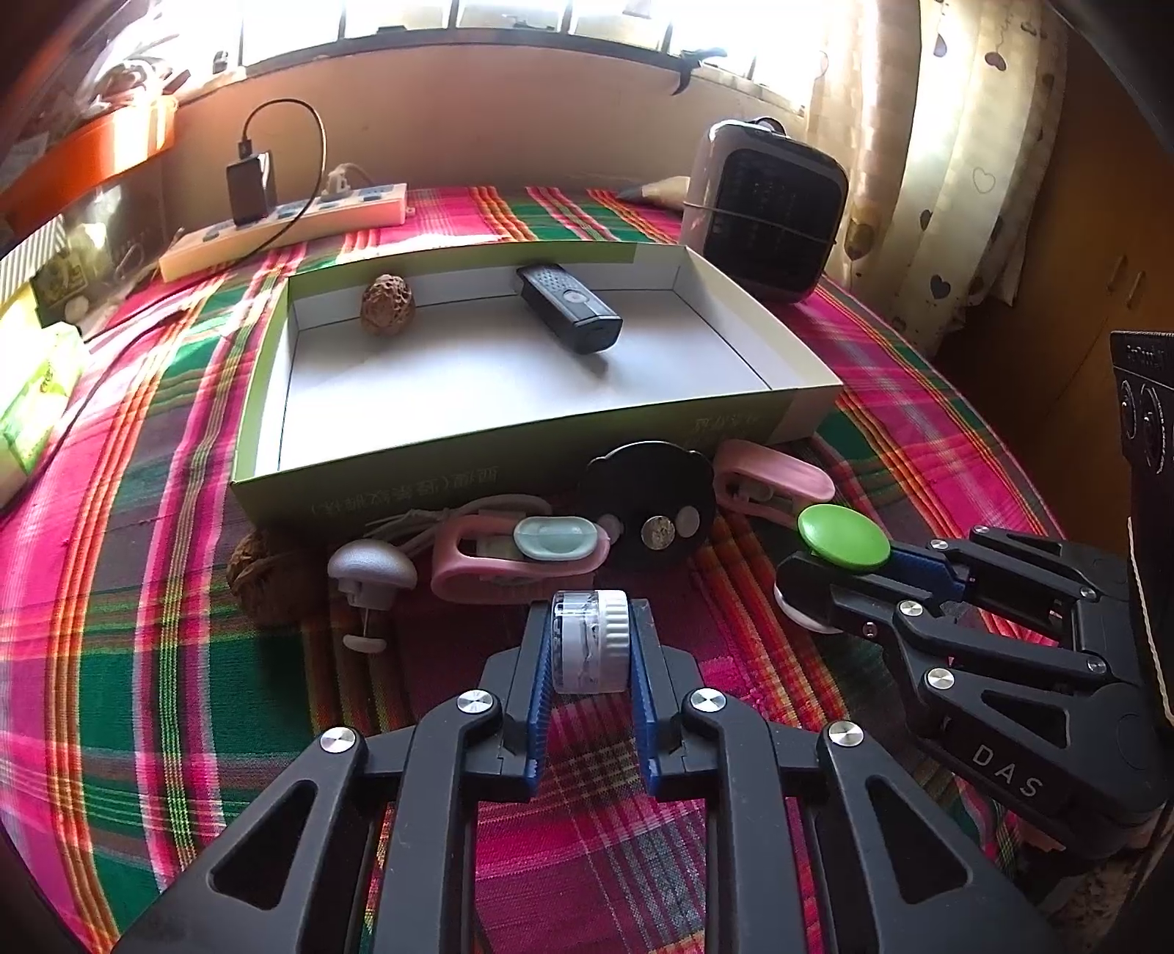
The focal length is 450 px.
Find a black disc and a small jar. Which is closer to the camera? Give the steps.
Black disc: at (650, 500), depth ≈ 13.5 cm
Small jar: at (591, 646), depth ≈ 10.0 cm
Comparison: 10.0 < 13.5
Closer to the camera: small jar
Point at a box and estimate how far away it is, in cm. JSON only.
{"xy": [514, 463], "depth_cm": 13.5}
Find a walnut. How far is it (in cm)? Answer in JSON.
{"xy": [387, 303], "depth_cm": 18.3}
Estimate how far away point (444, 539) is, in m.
0.118
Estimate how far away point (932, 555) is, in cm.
11.4
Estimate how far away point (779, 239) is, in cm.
26.0
